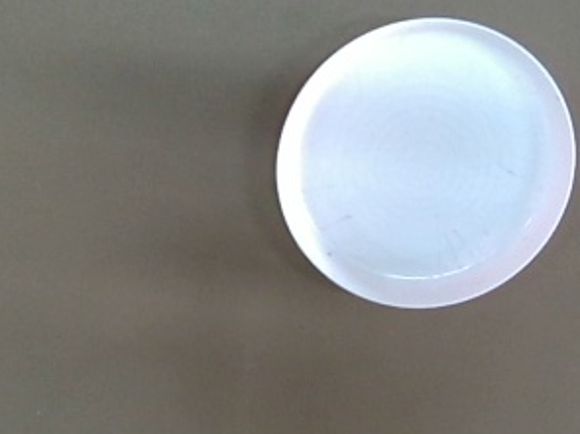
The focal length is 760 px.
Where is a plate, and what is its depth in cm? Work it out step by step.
Pixel: (427, 158)
Endpoints: (278, 162), (575, 162)
Apparent size = 575 - 278 = 297 px
Real size ≈ 18.3 cm
Distance = focal length × real size / apparent size = 760 × 18.3 / 297 = 46.8 cm
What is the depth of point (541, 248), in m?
0.499
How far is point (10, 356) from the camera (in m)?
0.542
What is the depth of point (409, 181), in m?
0.483
